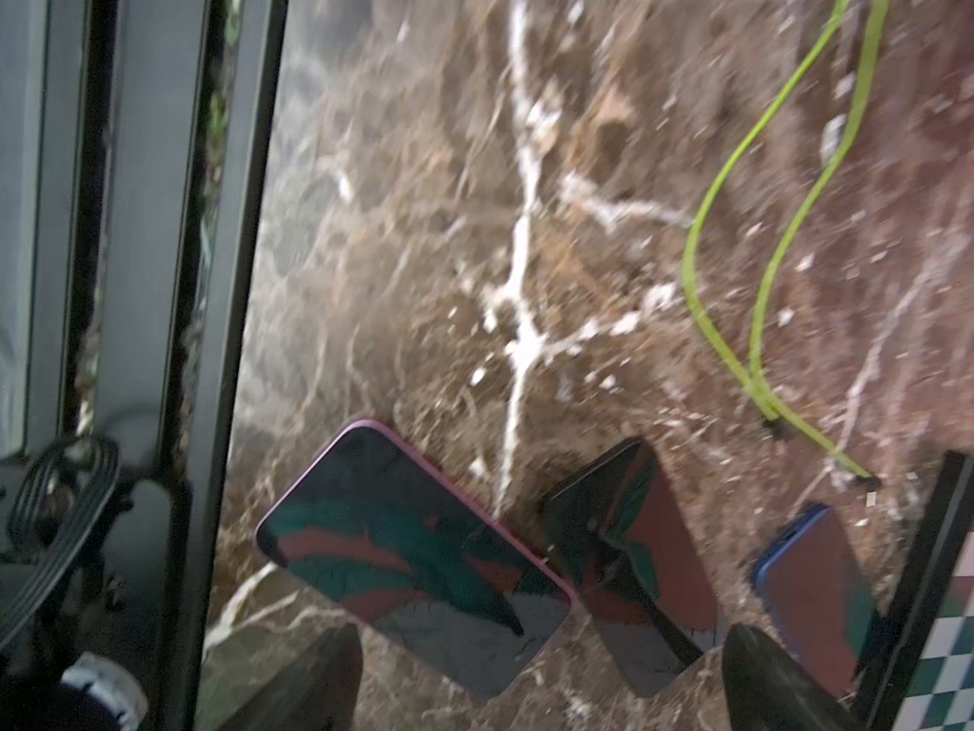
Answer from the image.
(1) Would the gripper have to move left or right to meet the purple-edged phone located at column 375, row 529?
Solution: left
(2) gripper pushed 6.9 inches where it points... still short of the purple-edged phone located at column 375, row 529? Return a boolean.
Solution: false
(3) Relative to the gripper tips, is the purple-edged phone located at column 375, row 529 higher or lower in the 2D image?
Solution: higher
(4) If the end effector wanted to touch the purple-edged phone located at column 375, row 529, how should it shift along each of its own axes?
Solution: left: 2.9 inches; down: 1.9 inches; forward: 3.5 inches
